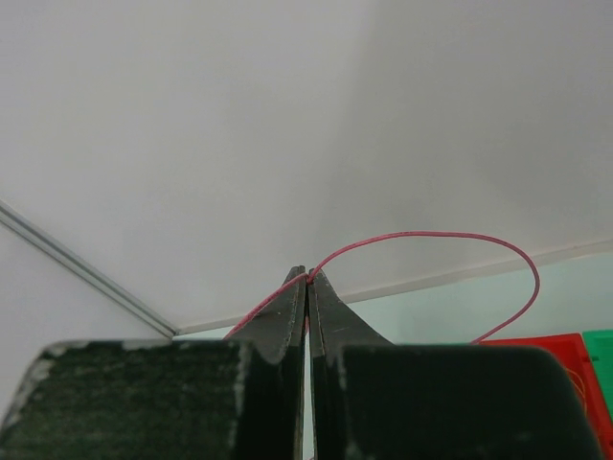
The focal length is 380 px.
Q: the depth at the spot at pixel (486, 263) (cm)?
A: about 68 centimeters
Q: Please compute the straight-line distance between the spot at pixel (93, 227) and the spot at pixel (260, 266). (in cm)
A: about 37 centimeters
Q: The spot at pixel (329, 264): more than 100 centimeters from the lens or not?
A: no
